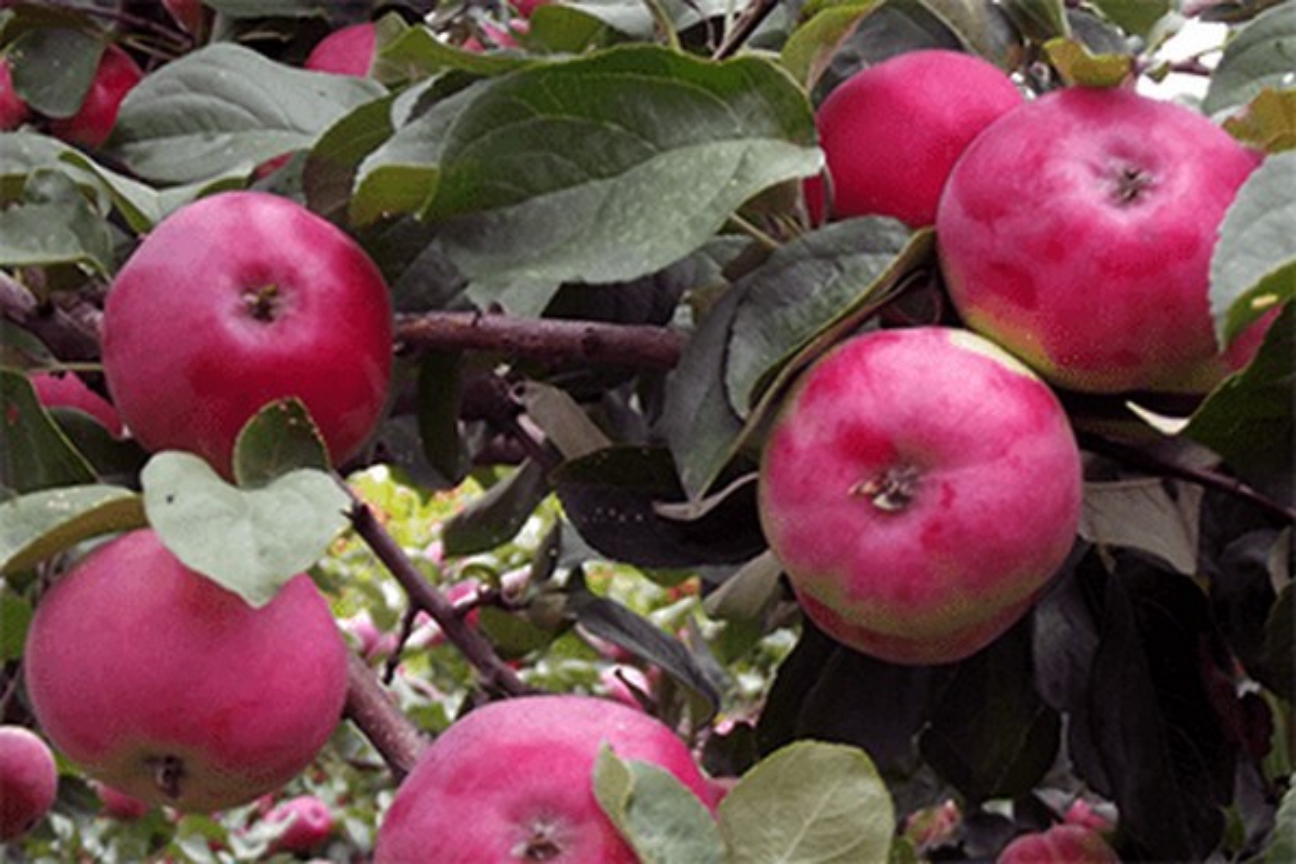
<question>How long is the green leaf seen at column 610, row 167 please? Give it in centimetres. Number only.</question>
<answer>8.6</answer>
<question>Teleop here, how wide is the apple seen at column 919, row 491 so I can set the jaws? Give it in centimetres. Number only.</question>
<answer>7.0</answer>
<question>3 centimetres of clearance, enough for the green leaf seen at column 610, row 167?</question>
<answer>No</answer>
